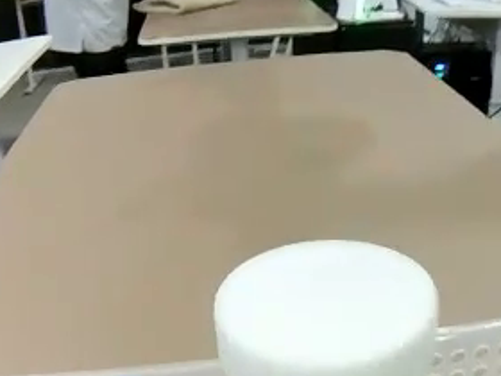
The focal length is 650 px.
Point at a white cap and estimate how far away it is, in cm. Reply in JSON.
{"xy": [324, 323], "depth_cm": 13.6}
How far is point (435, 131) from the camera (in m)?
0.73
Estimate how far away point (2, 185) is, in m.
0.64
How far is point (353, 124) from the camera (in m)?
0.76
